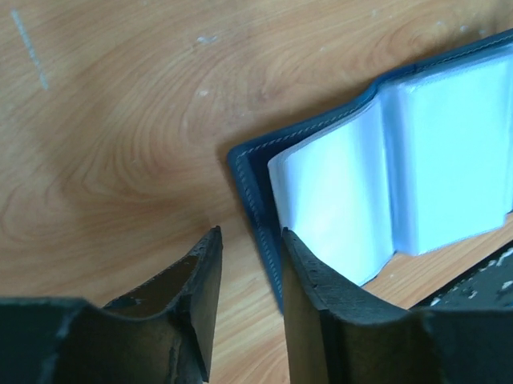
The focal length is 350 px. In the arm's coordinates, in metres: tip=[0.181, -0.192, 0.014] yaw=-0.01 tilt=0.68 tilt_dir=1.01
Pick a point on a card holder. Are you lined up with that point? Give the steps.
Card holder: pixel (249, 156)
Going straight down, the gripper lands at: (243, 228)
Error right in the picture ≈ 0.001 m
Error up in the picture ≈ 0.034 m
Picture right, in the arm's axes = (cos(yaw), sin(yaw)) = (cos(-0.01), sin(-0.01)) = (1.000, -0.010)
Picture up, in the arm's axes = (-sin(yaw), cos(yaw)) = (0.010, 1.000)
Move = error right * picture right + error up * picture up = 0.001 * (1.000, -0.010) + 0.034 * (0.010, 1.000) = (0.001, 0.034) m
Target = tip + move = (0.181, -0.192) + (0.001, 0.034) = (0.182, -0.158) m
Length of the move = sqrt(0.001^2 + 0.034^2) = 0.034 m
Lined up (within 0.02 m)? 0.034 >= 0.02, so no
